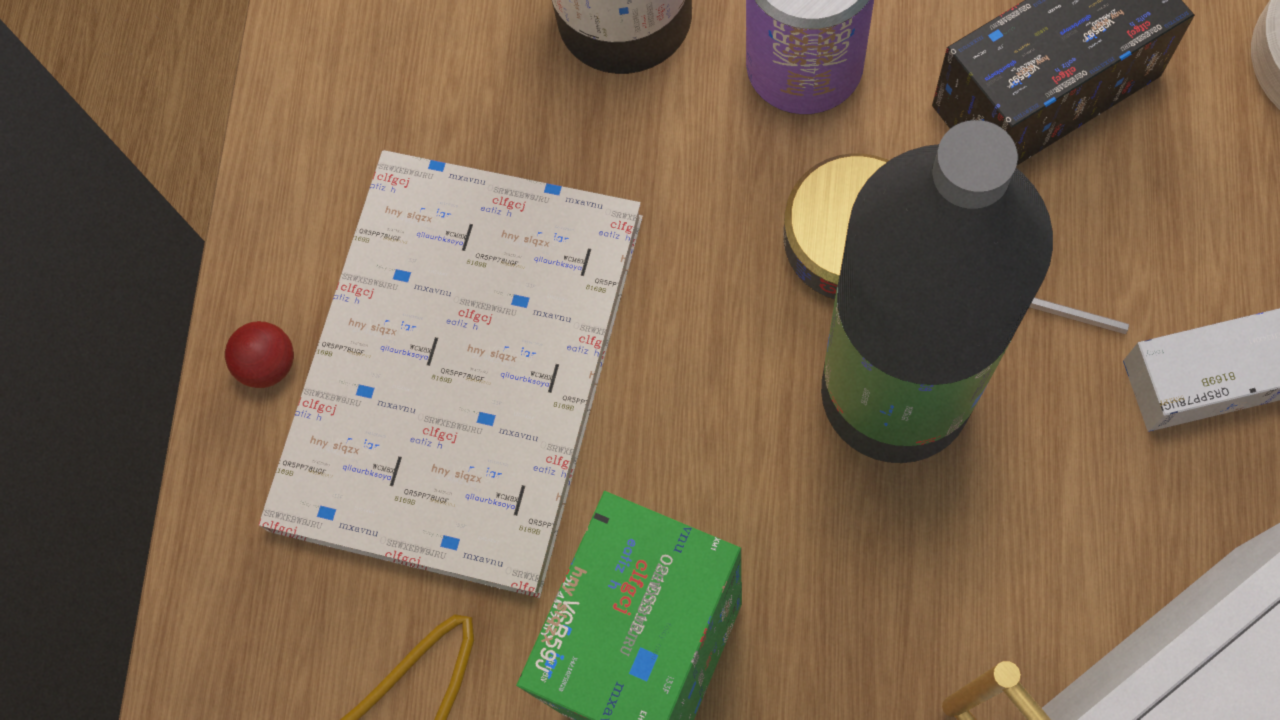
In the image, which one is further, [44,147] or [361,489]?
[44,147]

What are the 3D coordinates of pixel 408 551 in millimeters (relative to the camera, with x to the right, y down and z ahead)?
(-131, 108, 817)

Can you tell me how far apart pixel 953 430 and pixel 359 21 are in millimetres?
468

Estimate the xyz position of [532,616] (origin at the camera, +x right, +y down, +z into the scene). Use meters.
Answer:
(-0.061, 0.146, 0.822)

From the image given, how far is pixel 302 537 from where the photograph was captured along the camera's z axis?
2.770 feet

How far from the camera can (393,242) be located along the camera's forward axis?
87.7 cm

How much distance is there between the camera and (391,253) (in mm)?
874

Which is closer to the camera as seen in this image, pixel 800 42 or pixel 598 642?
pixel 598 642

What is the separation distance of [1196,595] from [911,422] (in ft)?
0.53

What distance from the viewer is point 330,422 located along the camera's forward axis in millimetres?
844

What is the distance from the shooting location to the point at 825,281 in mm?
842

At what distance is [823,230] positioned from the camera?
33.25 inches

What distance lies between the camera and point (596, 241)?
86.8 cm

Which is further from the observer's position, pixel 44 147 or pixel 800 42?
pixel 44 147

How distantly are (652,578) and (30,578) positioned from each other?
2.644 ft

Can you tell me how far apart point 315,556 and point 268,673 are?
0.07 m

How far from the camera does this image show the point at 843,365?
737 millimetres
